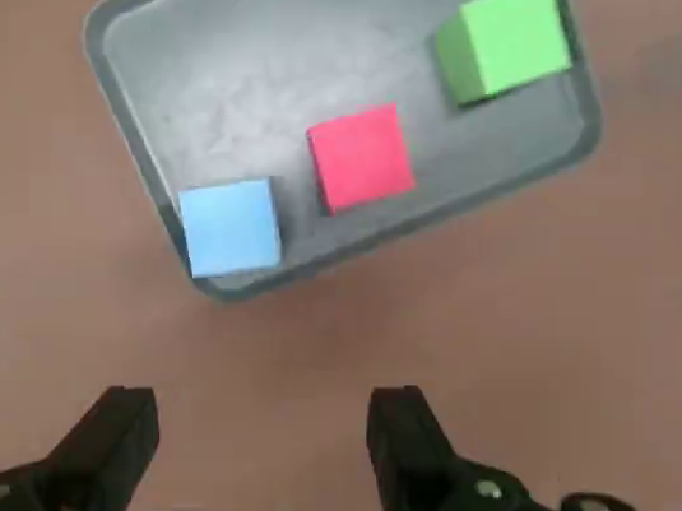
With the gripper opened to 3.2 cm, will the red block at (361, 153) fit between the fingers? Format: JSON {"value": false}
